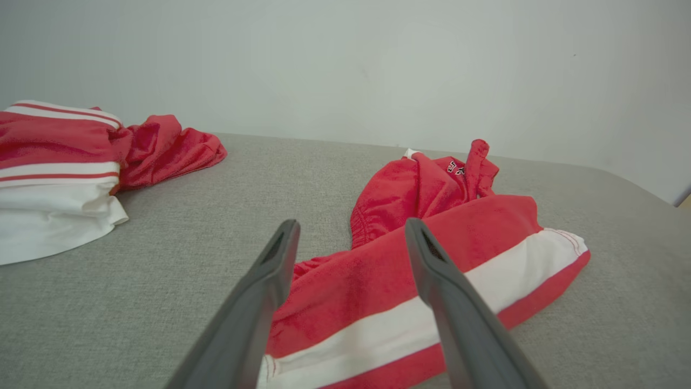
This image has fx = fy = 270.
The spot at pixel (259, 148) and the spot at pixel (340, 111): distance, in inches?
13.7 in
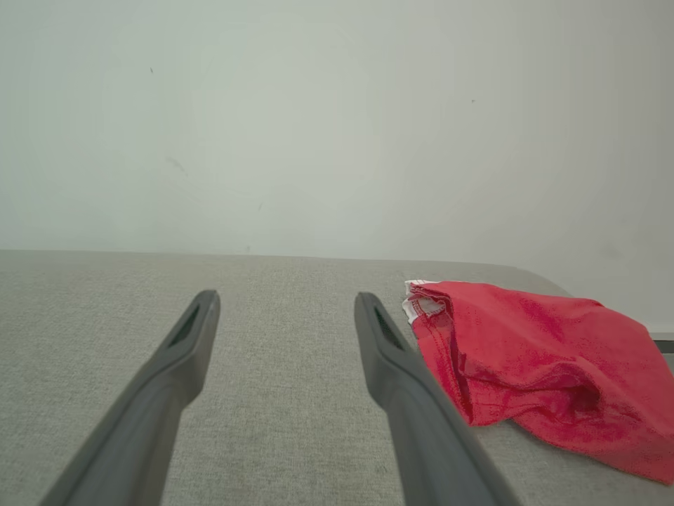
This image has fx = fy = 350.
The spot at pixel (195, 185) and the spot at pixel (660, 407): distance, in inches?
26.5 in
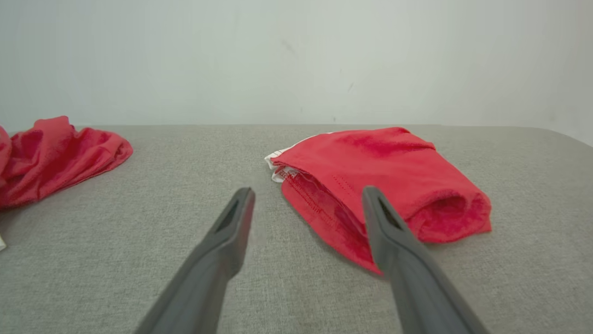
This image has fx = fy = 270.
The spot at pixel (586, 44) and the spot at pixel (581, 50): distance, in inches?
0.8 in
